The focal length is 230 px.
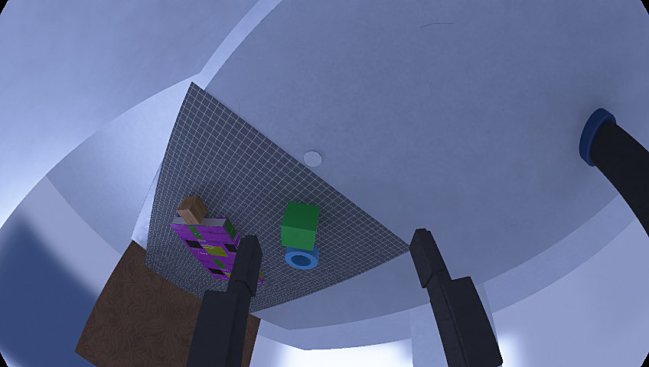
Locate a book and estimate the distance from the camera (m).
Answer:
(212, 244), 0.344 m

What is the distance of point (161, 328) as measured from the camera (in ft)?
1.73

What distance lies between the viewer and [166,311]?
22.63 inches

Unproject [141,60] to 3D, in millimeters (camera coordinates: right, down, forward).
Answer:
(-539, -364, 445)

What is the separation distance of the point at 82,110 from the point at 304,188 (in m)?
0.64

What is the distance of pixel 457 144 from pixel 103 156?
2.58 meters

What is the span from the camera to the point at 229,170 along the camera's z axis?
0.27 m

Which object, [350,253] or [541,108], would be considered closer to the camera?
[541,108]

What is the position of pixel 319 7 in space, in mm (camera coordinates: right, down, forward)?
(-4, -147, 150)

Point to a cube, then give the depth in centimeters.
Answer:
(192, 209), 28.5 centimeters

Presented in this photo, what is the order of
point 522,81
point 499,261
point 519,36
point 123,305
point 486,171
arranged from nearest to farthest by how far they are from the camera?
point 519,36 < point 522,81 < point 486,171 < point 499,261 < point 123,305

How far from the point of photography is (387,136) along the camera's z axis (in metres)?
0.22

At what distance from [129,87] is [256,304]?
78.3 centimetres

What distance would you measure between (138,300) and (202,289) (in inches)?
11.05

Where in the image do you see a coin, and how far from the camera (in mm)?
(312, 158), 243 mm

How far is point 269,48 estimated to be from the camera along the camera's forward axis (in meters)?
0.18

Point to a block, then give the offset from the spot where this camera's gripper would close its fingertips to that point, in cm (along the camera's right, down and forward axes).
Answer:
(299, 225), offset (-3.7, 1.0, 11.7)

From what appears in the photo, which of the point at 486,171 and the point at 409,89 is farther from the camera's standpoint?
the point at 486,171

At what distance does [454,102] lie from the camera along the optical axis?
0.19 m

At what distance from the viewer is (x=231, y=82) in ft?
0.65

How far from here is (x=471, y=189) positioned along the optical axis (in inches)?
9.73
